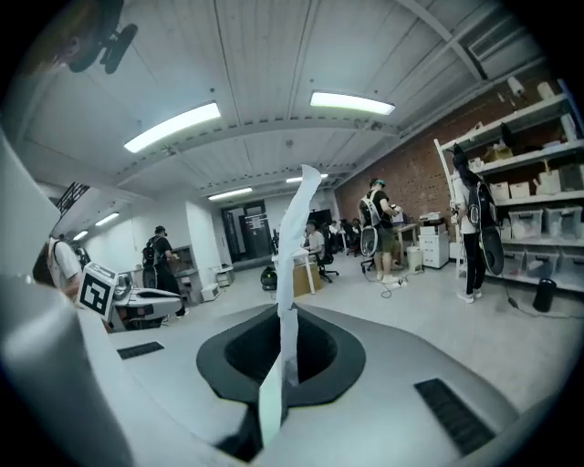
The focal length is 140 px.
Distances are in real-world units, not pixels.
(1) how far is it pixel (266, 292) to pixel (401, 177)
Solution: 12.6ft
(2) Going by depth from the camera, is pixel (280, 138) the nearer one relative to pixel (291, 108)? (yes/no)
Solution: no
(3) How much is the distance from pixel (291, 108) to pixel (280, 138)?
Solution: 2.3ft
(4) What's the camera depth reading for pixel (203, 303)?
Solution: 8.3ft
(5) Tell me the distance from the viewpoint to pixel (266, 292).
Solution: 8.8ft
